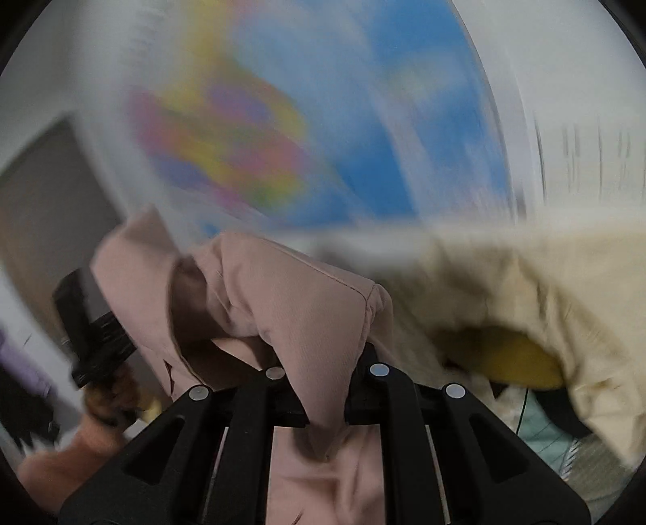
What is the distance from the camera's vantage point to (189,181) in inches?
21.66

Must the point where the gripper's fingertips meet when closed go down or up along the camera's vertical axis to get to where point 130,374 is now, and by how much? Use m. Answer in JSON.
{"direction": "down", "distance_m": 0.087}

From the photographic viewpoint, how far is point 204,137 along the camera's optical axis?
0.42m

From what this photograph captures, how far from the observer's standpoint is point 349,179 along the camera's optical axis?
1.080 ft

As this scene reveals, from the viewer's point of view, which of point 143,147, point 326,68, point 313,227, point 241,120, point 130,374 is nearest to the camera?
point 130,374

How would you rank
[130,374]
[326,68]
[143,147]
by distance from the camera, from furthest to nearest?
[143,147] → [326,68] → [130,374]

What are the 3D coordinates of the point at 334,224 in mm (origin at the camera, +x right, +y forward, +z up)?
(16, 405, 60)

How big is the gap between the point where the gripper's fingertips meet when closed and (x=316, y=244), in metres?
0.34

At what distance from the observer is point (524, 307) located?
7.70 inches

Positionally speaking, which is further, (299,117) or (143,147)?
(143,147)

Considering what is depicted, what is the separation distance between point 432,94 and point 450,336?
299 mm

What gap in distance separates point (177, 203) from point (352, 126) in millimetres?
625

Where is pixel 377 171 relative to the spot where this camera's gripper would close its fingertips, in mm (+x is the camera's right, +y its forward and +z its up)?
(66, 171, 151)

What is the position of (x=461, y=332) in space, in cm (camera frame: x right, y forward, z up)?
(17.9, 28.3, -9.4)

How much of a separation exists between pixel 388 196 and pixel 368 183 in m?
0.03

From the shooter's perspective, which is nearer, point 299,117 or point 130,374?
point 130,374

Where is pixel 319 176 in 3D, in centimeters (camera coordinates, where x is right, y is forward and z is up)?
(-0.9, 35.3, 12.4)

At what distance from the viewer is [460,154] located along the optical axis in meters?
0.23

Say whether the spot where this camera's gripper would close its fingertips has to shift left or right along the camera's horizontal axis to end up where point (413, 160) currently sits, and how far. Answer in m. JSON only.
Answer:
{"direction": "right", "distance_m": 0.103}

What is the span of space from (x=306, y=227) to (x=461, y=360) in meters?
0.33

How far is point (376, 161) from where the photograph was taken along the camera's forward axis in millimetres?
290

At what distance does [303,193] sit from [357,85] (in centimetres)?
19.9

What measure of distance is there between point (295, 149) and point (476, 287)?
0.31 m

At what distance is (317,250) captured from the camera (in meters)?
0.47

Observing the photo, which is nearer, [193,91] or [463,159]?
[463,159]

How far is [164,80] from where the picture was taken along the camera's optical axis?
353mm

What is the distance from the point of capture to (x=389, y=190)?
1.018 ft
